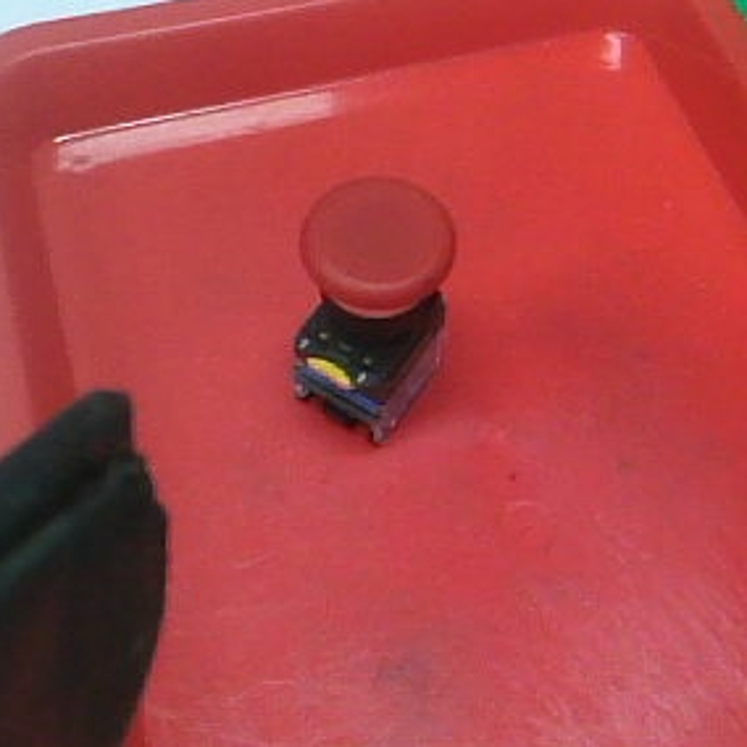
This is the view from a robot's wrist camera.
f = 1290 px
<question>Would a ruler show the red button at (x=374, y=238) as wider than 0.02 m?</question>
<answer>Yes.</answer>
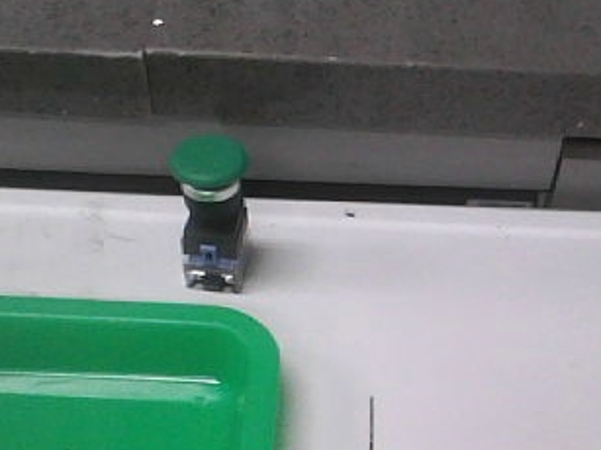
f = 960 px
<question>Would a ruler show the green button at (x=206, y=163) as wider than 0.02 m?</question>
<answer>Yes.</answer>
